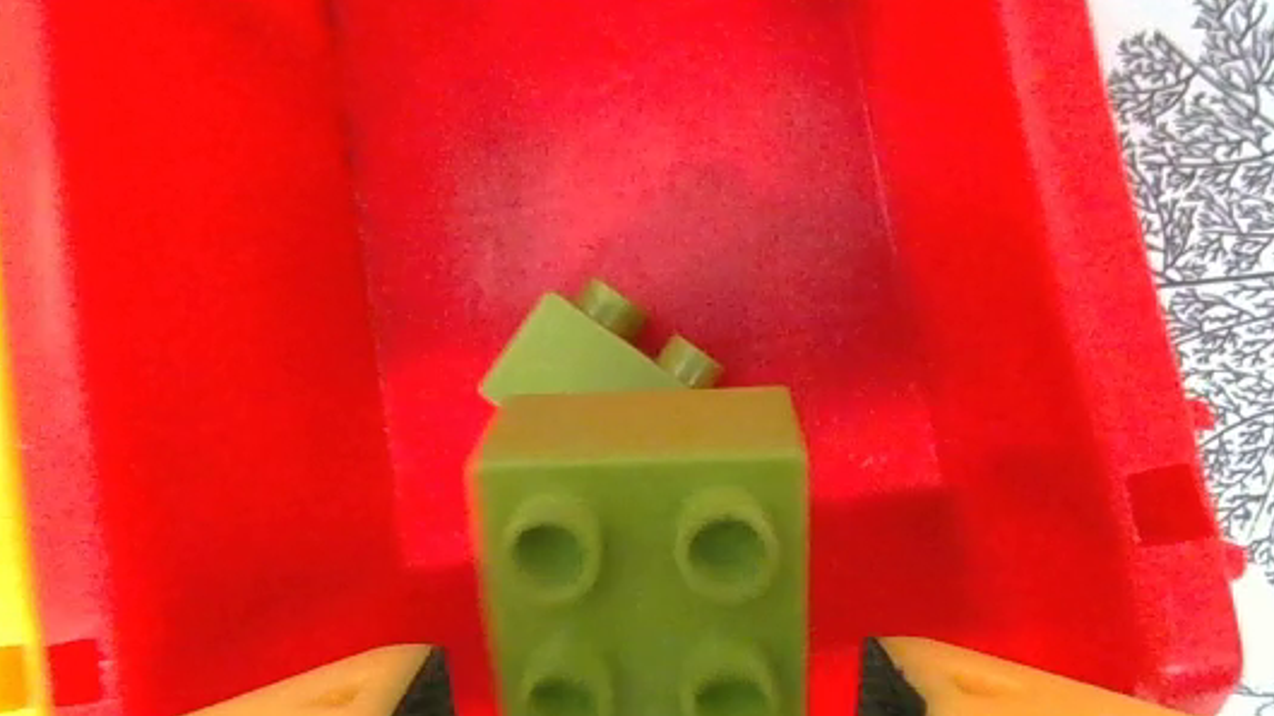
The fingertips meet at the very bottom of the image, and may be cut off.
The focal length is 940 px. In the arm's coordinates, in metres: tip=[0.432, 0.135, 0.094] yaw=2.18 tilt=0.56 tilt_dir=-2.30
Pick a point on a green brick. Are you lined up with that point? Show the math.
Green brick: at (645, 510)
Spot straight below the gripper: (655, 686)
Error right in the image ~ 0.001 m
Error up in the image ~ 0.019 m
Image right, in the arm's axes = (cos(yaw), sin(yaw)) = (cos(2.18), sin(2.18)) = (-0.572, 0.820)
Image up, in the arm's axes = (-sin(yaw), cos(yaw)) = (-0.820, -0.572)
Move = error right * image right + error up * image up = 0.001 * (-0.572, 0.820) + 0.019 * (-0.820, -0.572) = (-0.016, -0.010) m
Target = tip + move = (0.432, 0.135) + (-0.016, -0.010) = (0.416, 0.125) m
Length of the move = sqrt((-0.016)**2 + (-0.010)**2) = 0.019 m
Lined up (within 0.02 m)? 0.019 < 0.02, so yes
